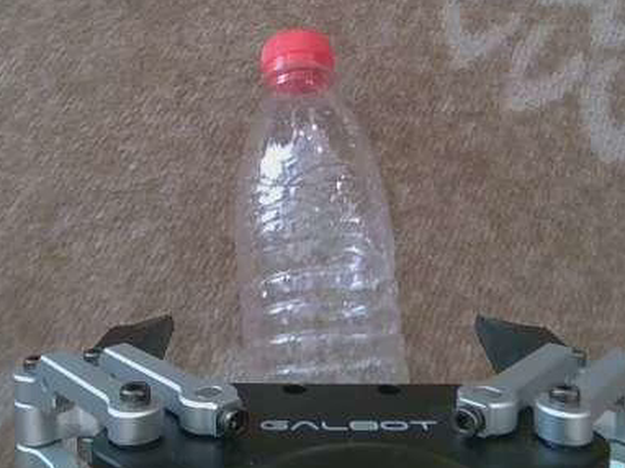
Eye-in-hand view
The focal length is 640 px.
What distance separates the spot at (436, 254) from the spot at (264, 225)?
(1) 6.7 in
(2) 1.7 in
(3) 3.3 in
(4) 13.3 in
(3)
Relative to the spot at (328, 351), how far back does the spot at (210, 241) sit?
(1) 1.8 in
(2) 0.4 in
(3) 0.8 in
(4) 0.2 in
(1)
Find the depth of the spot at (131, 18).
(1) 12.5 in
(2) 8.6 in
(1)
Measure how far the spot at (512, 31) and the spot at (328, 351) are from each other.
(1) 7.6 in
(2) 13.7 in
(1)
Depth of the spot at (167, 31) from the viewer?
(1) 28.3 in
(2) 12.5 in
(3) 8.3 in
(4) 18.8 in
(2)
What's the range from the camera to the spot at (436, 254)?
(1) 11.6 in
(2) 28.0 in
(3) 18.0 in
(1)
